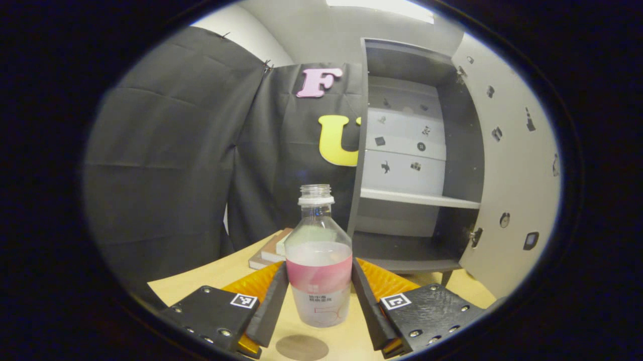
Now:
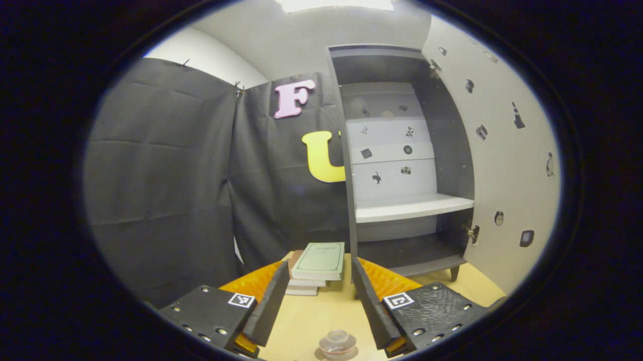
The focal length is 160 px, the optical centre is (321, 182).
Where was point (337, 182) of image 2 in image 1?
[345, 166]
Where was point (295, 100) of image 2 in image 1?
[320, 84]
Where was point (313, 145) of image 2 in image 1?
[328, 127]
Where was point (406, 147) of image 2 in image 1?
[420, 144]
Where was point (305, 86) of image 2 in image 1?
[332, 74]
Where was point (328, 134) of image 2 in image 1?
[346, 119]
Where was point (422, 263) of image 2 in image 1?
[415, 260]
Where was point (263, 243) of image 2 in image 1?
[254, 214]
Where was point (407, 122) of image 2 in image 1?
[426, 121]
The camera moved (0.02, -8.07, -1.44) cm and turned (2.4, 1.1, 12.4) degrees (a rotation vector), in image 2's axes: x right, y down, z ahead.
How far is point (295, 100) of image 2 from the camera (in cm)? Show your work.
Match in image 1: (320, 84)
Lens distortion: too large to triangulate
Depth by eye ≈ 96.6 cm
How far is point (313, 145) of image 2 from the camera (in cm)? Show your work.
Match in image 1: (328, 127)
Lens distortion: too large to triangulate
Depth by eye ≈ 89.4 cm
